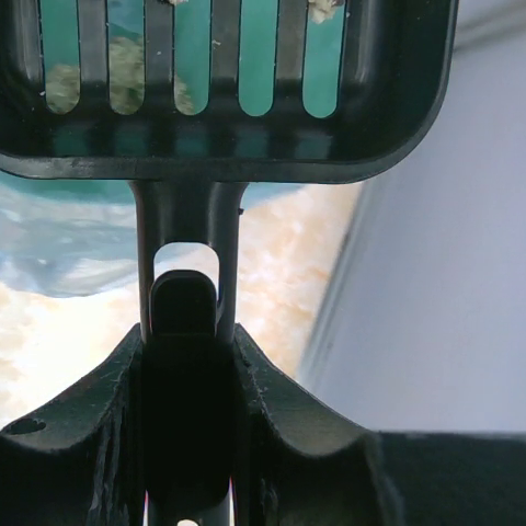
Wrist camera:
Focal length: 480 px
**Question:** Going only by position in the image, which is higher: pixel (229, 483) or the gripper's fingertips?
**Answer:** The gripper's fingertips

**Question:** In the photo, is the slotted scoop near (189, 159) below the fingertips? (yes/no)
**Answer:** No

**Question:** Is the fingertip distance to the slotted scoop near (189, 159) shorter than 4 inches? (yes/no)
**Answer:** Yes

